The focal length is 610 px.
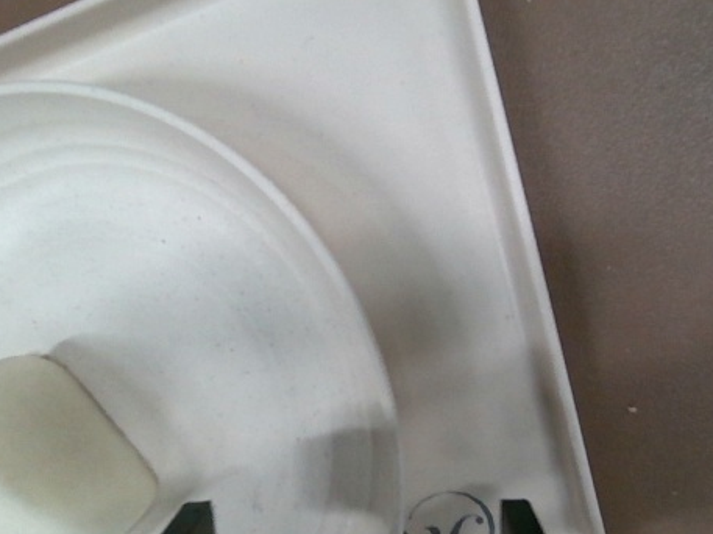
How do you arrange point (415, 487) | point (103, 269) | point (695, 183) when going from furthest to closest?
point (103, 269) → point (415, 487) → point (695, 183)

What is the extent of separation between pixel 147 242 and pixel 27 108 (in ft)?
0.16

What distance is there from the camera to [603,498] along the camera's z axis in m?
0.16

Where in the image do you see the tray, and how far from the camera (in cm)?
(411,128), 15.9 cm

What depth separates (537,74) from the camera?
0.15 meters

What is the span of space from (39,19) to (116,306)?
0.08 m

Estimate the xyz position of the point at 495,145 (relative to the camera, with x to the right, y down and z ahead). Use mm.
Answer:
(34, -30, 149)

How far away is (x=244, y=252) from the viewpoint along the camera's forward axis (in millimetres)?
176

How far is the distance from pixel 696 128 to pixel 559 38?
1.59 inches

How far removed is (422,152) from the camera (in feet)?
0.52

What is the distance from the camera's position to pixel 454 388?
163mm

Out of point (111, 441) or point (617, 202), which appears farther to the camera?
point (111, 441)

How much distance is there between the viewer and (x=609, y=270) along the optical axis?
15.2 cm

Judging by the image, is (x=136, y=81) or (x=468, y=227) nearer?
(x=468, y=227)

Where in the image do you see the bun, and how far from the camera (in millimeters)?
(35, 462), 161 millimeters

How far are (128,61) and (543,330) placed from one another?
13.8 centimetres

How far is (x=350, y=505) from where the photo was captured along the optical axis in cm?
17.4

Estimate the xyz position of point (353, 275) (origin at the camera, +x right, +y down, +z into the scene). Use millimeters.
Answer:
(-1, 3, 168)

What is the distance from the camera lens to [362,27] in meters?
0.16
